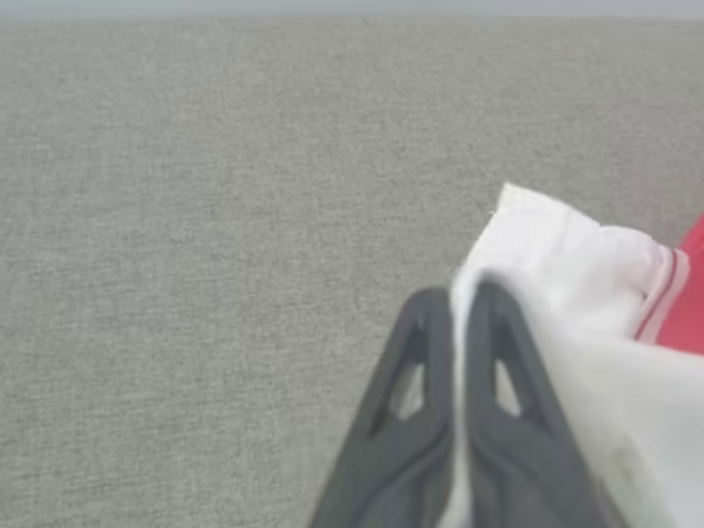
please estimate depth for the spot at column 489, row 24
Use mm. Around 487 millimetres
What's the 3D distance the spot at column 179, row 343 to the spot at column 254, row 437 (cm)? Around 4.8 centimetres
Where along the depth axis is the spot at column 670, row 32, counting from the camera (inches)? Around 19.5 inches
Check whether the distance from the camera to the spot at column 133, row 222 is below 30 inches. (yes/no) Yes
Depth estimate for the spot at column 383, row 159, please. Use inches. Around 14.9 inches
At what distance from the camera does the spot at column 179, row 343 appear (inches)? Around 11.9 inches
